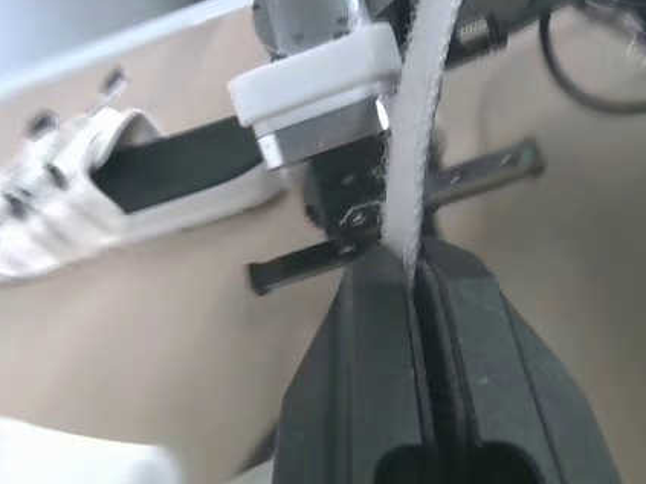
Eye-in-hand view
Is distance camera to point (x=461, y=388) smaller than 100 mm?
yep
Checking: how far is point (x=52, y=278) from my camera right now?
The camera is 400 mm from point (x=52, y=278).
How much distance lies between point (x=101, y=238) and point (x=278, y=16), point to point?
~203 mm
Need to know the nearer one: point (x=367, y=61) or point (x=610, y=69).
Point (x=367, y=61) is the nearer one.
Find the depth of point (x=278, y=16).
That's 252 mm.
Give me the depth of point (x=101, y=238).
Point (x=101, y=238) sits about 387 mm away.
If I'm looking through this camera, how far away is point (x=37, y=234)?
Roughly 381 mm from the viewpoint.
